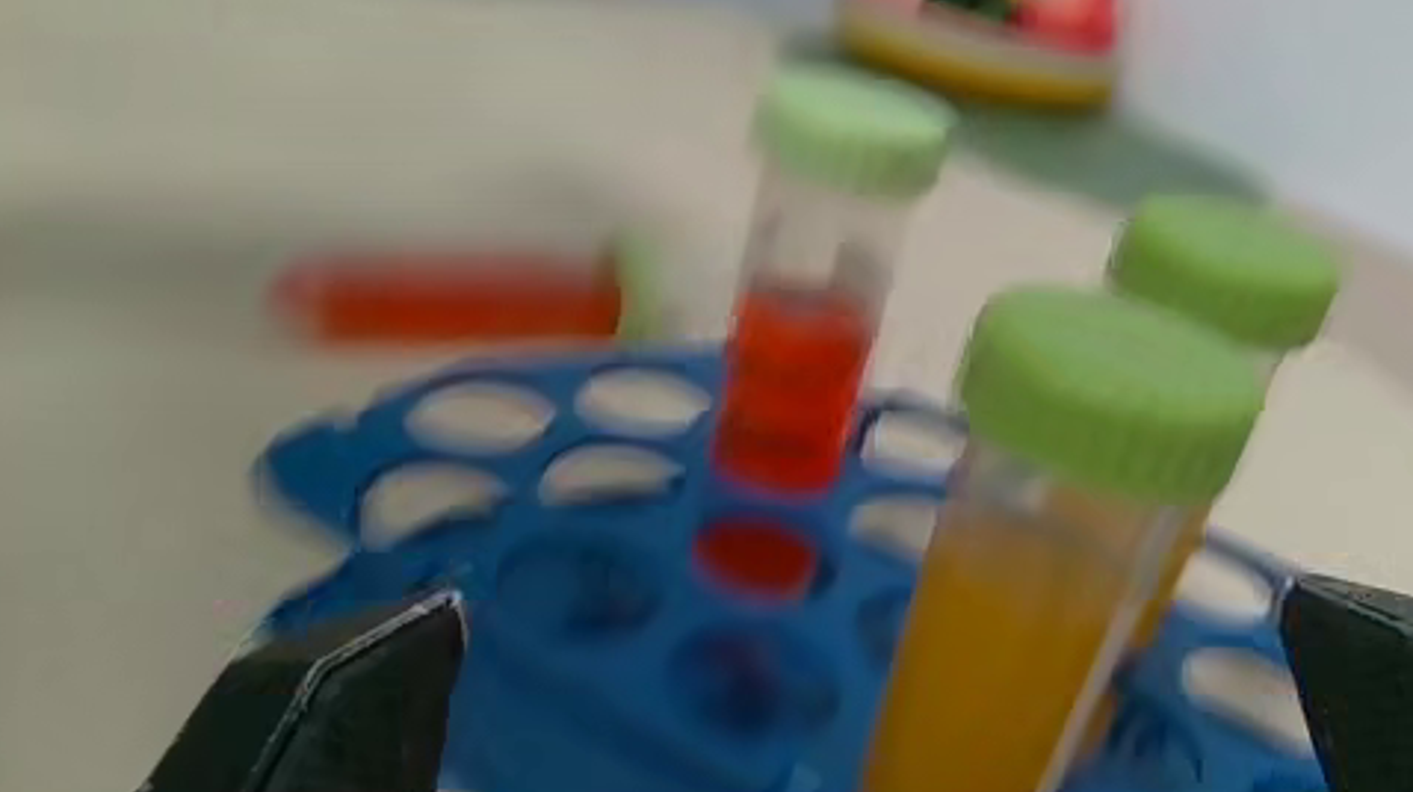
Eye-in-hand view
How about the green cap @ column 1124, row 403, does it exceed 6 centimeters across? True or false? False.
For this image, determine the depth of the green cap @ column 1124, row 403. Approx. 13 centimeters.
